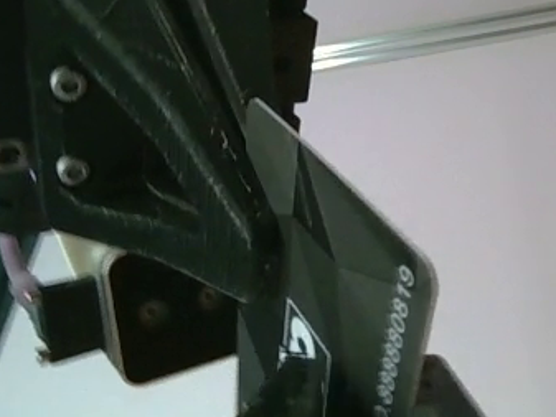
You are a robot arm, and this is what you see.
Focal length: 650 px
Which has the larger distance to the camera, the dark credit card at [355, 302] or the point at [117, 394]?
point at [117, 394]
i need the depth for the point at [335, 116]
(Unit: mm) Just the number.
878
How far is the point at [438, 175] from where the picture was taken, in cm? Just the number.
76.5
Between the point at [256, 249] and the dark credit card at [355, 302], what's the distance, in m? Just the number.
0.027
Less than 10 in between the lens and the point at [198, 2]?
Yes
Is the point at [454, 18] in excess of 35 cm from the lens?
Yes
